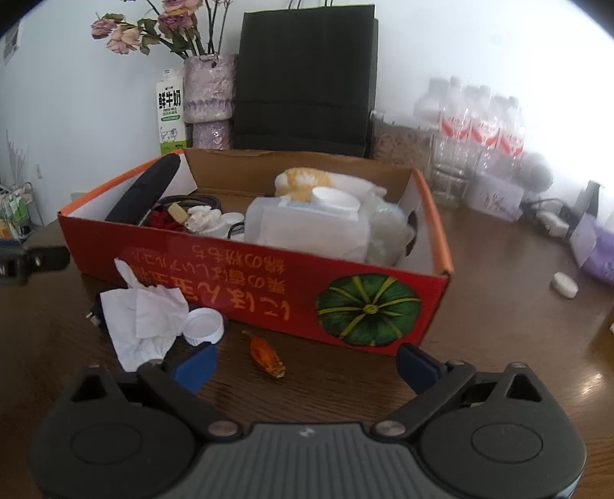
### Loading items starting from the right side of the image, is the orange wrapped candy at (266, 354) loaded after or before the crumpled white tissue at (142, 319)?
before

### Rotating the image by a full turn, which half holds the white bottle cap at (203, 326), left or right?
left

